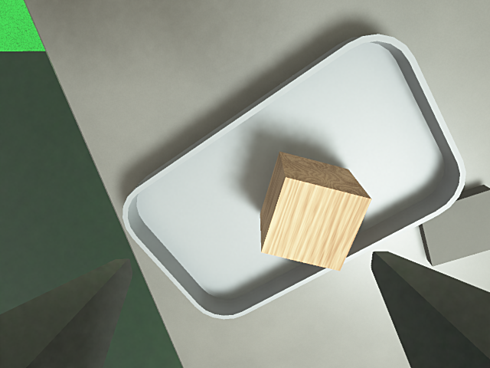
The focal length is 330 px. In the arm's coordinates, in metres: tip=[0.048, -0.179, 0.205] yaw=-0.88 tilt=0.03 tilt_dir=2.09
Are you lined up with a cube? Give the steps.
Cube: pixel (311, 211)
Spot straight below the gripper: (253, 150)
Gap right in the picture ≈ 0.034 m
Gap up in the picture ≈ -0.024 m
Picture right, in the arm's axes = (cos(yaw), sin(yaw)) = (cos(-0.88), sin(-0.88)) = (0.637, -0.771)
Picture up, in the arm's axes = (-sin(yaw), cos(yaw)) = (0.771, 0.637)
Move = gap right × picture right + gap up × picture up = 0.034 × (0.637, -0.771) + (-0.024) × (0.771, 0.637) = (0.003, -0.042) m
Goal = tip + move = (0.048, -0.179) + (0.003, -0.042) = (0.051, -0.221) m
Length of the move = √(0.003² + (-0.042)²) = 0.042 m
Lined up (within 0.02 m)? 0.042 ≥ 0.02, so no
